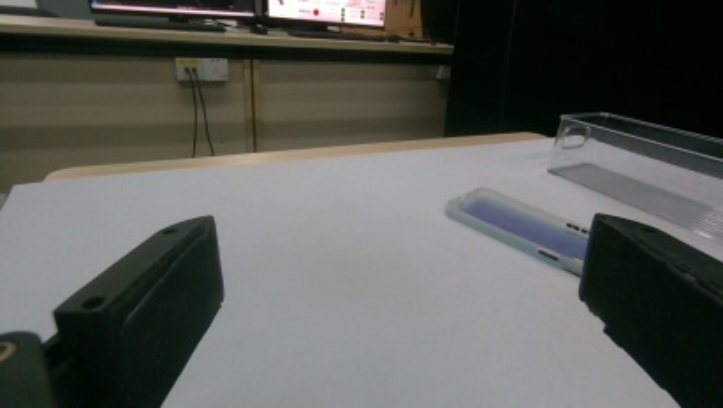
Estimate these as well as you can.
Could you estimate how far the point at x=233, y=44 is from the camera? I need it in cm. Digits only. 129.5
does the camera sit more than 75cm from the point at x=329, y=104 yes
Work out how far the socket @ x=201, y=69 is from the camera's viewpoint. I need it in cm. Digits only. 133.1
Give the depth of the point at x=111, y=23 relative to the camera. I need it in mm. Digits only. 1275
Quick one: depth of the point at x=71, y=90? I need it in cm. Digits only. 117.4
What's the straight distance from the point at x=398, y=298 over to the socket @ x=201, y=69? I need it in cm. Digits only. 133.8
